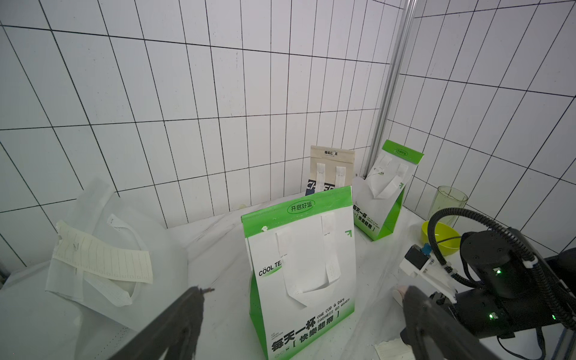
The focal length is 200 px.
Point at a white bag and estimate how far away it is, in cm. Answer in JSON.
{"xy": [379, 191], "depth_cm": 59.2}
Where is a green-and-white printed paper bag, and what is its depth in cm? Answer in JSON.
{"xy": [298, 234], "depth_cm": 32.2}
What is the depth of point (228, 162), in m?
0.645
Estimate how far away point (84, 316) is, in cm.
24.5
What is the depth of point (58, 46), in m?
0.381
